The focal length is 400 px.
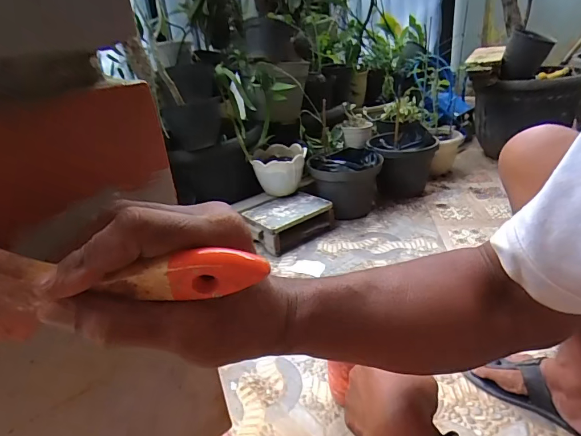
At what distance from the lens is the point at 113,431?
1.002ft

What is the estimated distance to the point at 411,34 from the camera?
2186 mm

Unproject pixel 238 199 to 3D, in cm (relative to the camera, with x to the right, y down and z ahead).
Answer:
(-18.4, -6.5, 141.9)

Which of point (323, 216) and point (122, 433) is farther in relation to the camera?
point (323, 216)

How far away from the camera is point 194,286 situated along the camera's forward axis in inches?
7.62

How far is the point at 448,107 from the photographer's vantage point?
1961 millimetres

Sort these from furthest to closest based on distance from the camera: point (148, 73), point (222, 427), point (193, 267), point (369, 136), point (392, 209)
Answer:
point (369, 136) > point (392, 209) > point (148, 73) > point (222, 427) > point (193, 267)

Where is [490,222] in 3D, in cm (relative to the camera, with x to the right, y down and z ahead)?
(68.4, 1.7, 138.0)

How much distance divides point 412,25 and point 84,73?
224.9 cm

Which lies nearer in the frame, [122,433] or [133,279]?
[133,279]

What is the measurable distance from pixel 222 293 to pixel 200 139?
1170 millimetres

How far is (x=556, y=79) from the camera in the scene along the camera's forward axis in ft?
5.208

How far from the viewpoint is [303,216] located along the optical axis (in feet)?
4.264

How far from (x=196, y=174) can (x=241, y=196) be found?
17.9 cm

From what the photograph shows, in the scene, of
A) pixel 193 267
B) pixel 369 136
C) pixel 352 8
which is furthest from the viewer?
pixel 352 8

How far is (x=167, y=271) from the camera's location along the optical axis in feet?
0.613

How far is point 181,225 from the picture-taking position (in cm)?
19.0

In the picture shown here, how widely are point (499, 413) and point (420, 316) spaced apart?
1.922 ft

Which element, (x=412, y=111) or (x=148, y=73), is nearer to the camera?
(x=148, y=73)

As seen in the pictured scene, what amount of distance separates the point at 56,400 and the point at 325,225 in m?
1.148

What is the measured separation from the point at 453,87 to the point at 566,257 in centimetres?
187.2

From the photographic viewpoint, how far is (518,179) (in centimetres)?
60.1

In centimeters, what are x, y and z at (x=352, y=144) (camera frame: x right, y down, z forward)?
(25.6, -30.3, 167.0)
